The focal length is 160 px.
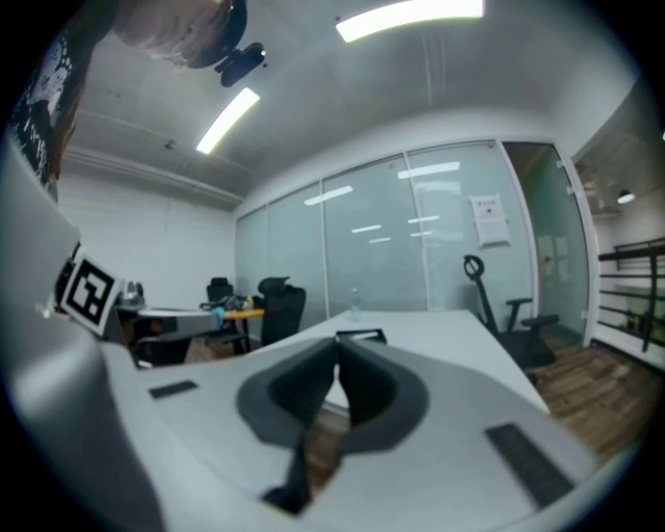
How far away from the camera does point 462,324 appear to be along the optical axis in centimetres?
69.6

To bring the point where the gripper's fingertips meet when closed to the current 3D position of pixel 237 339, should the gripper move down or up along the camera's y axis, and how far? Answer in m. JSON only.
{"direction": "down", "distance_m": 0.575}

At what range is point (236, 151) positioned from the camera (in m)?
2.302

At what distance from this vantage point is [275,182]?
2.376 metres

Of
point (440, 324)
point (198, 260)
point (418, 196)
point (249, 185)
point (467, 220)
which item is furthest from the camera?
point (249, 185)

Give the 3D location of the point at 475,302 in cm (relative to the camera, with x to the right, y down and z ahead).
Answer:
(123.9, 36.3, 109.6)

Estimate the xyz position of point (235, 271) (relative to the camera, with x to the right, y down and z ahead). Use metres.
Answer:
(-2.050, 0.190, 2.822)

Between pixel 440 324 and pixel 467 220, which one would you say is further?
pixel 467 220

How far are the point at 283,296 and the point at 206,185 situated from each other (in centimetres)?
272.3

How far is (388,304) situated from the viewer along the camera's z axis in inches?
58.17

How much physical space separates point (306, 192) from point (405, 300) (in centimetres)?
184.9

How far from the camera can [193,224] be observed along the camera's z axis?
2332mm

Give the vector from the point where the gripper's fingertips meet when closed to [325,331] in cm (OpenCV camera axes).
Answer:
(-5.8, 36.2, 77.1)

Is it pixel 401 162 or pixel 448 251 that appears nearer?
pixel 448 251

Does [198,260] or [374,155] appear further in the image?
[198,260]

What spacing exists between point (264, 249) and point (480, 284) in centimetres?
264.2

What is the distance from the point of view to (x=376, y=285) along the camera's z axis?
1.545 m

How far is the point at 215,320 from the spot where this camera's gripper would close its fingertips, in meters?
0.153

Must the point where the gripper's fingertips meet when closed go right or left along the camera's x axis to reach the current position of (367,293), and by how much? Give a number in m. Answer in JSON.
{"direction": "right", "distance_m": 0.326}

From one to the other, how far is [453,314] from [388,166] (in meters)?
1.576

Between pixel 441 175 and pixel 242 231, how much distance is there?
3.264 metres

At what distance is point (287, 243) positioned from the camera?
213.9cm

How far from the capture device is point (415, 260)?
138.0 centimetres

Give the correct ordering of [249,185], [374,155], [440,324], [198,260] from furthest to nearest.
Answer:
[249,185] → [198,260] → [374,155] → [440,324]

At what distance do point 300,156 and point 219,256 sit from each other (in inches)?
95.70

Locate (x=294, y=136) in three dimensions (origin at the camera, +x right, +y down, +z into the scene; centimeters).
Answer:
(-73.8, -220.5, 224.4)

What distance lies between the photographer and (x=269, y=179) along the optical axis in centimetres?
246.7
